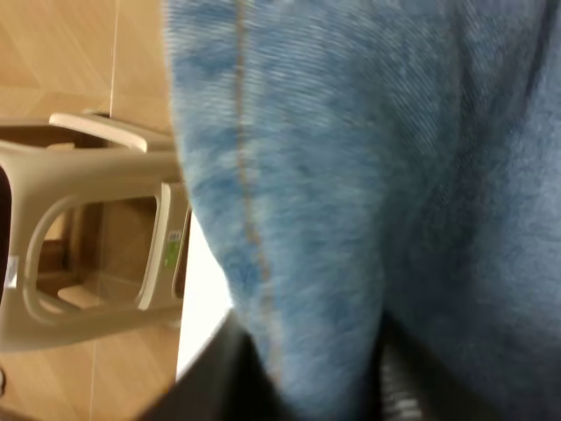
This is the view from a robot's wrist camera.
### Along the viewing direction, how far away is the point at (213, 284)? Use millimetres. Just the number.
240

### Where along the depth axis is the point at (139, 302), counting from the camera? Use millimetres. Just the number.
796

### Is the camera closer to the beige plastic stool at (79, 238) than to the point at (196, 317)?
no

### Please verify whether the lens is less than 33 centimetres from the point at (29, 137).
no

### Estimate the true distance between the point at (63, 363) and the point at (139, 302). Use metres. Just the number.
0.349

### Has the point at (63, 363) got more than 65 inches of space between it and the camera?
no

